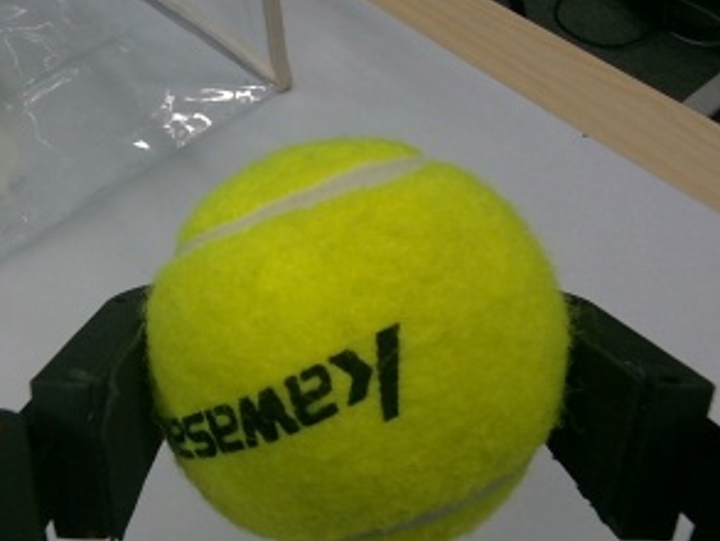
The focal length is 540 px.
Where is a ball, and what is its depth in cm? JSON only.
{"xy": [357, 350], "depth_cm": 6.3}
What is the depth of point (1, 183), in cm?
28.1
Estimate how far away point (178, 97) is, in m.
0.316
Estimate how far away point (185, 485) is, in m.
0.204
